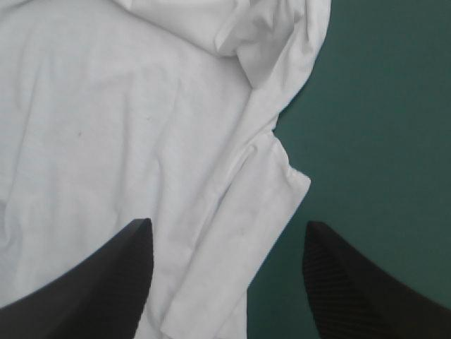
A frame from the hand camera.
does the T-shirt @ (106, 106) fall within 200 mm of gripper tips
[A] No [B] Yes
Answer:
A
